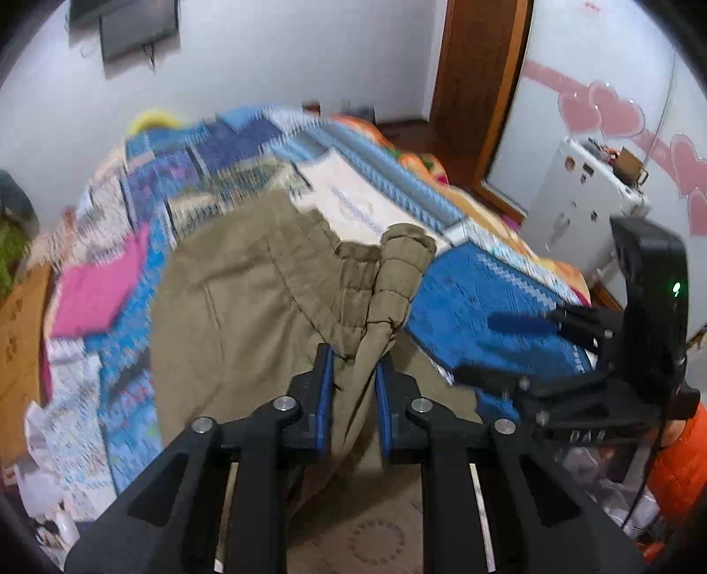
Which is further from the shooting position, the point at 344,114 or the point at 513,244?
the point at 344,114

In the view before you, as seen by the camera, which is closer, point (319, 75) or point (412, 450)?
point (412, 450)

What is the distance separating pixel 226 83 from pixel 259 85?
204 millimetres

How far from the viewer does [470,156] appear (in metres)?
1.80

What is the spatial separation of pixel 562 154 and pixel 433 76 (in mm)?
1706

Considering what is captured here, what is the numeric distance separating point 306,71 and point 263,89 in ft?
0.98

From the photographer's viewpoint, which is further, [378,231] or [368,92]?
[368,92]

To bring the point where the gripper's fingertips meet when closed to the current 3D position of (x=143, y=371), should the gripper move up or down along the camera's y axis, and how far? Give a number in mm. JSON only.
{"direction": "down", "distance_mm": 42}

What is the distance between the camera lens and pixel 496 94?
1387 millimetres

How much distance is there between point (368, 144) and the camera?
500 millimetres

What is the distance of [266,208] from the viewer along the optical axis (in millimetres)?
301

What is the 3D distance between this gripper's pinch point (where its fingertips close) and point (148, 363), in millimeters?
191

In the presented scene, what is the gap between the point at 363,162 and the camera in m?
0.47

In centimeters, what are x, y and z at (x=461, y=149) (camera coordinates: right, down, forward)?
(85.7, -109.5, 187.8)

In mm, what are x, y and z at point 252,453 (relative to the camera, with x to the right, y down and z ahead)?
(-28, 45, 59)

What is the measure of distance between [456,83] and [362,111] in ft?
2.97

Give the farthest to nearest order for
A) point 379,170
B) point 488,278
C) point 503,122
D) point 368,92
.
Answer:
point 368,92
point 503,122
point 379,170
point 488,278

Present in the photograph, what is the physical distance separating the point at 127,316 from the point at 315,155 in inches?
16.85

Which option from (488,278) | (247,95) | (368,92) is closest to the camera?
(488,278)

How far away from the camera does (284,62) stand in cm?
113.8

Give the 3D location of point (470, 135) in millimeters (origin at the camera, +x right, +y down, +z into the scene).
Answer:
(921, -1187, 1789)

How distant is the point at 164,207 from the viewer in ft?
1.16

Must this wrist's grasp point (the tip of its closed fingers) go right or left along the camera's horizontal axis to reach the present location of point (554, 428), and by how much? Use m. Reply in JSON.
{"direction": "right", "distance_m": 0.093}

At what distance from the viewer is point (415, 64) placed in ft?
5.32

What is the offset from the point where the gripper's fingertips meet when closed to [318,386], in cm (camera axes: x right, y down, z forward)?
(-1.3, 0.3, -3.6)

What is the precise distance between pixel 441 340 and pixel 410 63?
2.29 m

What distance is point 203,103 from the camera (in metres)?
1.04
